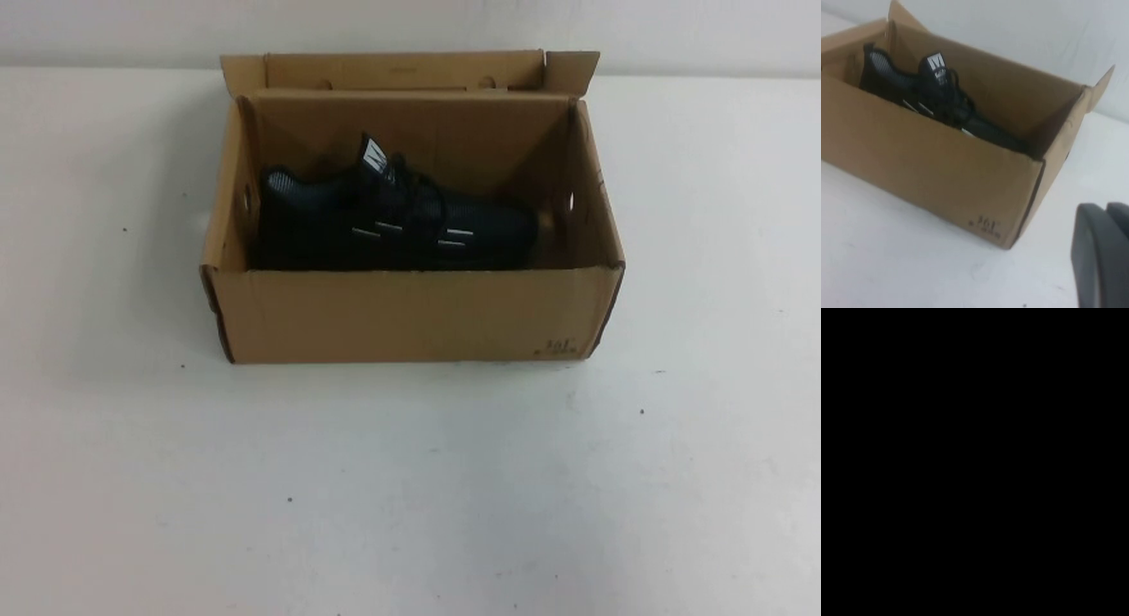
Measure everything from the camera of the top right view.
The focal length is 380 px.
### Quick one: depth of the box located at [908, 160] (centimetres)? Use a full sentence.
The z-distance from the camera to the box located at [908, 160] is 41.1 cm.

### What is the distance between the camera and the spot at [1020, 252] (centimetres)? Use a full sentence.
Looking through the camera, the spot at [1020, 252] is about 41.3 cm away.

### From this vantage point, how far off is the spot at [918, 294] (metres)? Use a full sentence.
The depth of the spot at [918, 294] is 0.350 m.

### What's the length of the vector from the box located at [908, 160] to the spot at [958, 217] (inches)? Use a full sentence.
The 3D distance between the box located at [908, 160] and the spot at [958, 217] comes to 3.3 in.

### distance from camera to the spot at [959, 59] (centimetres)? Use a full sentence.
The distance from the camera to the spot at [959, 59] is 55.8 cm.

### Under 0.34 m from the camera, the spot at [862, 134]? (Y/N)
N.

